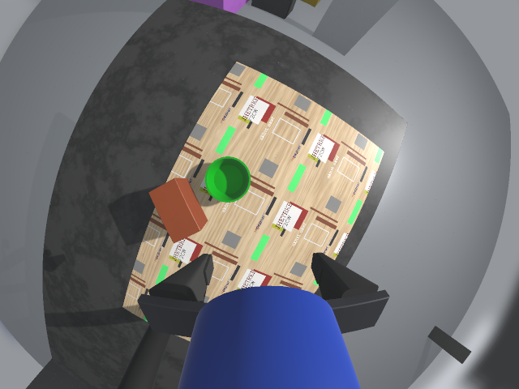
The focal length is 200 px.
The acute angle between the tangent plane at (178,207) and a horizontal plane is 0°.
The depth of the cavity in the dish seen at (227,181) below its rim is 2.7 centimeters.
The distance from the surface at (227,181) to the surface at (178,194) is 11.4 centimeters.
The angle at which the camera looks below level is 83°.
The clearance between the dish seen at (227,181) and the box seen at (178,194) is 3.0 centimeters.
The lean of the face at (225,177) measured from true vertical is 90°.
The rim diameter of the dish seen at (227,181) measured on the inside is 7.7 centimeters.
